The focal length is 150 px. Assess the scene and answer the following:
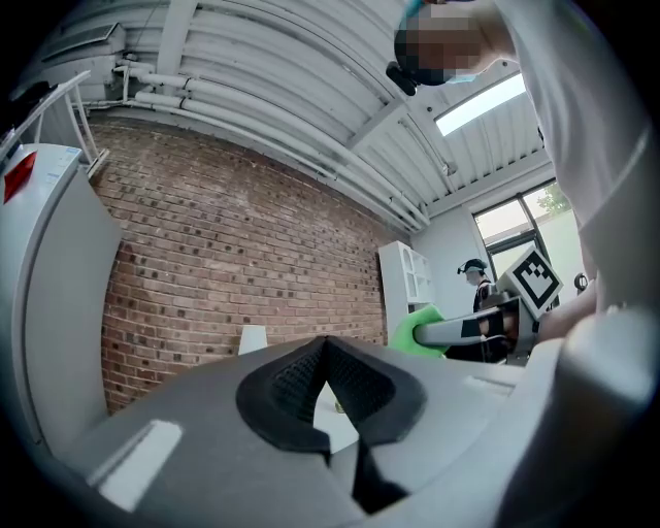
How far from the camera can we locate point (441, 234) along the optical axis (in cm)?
245.2

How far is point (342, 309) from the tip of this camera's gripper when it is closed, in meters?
1.263

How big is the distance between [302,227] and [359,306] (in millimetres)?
909

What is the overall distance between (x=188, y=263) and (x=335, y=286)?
1.084 meters

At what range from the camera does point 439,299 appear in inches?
87.36

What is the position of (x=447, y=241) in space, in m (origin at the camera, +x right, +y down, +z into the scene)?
(2.115, -0.349, 2.365)

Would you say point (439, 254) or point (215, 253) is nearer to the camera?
point (215, 253)

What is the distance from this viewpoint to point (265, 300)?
939mm

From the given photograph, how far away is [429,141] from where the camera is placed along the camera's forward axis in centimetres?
151.1

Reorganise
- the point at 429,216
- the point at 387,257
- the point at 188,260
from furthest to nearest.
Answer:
the point at 429,216
the point at 387,257
the point at 188,260

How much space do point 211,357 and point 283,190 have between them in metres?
1.347

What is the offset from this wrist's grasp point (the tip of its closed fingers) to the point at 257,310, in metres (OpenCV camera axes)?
(-0.442, 0.251, 0.775)

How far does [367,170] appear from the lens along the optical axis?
1500mm

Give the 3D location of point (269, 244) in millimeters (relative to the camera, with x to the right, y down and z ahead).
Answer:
(-416, -118, 1070)

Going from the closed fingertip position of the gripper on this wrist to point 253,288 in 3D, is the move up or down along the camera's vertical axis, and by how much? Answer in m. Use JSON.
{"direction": "down", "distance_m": 0.115}

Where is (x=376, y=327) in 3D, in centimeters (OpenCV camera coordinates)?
(51.4, 69.5, 152.3)

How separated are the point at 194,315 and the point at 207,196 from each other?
770mm

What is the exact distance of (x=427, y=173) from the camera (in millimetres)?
2018

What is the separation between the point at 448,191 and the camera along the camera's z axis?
2.362 m

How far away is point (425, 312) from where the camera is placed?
17.5 centimetres

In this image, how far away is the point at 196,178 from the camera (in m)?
0.832

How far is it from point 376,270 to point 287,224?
1164 mm

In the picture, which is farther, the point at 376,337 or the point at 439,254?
the point at 439,254

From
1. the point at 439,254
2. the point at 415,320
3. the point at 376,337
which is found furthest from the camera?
the point at 439,254

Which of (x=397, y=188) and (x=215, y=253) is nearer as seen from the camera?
(x=215, y=253)

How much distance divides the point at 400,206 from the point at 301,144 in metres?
1.731

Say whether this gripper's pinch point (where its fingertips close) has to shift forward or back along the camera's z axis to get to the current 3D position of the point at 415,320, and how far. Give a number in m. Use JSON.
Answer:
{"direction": "forward", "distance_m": 0.072}
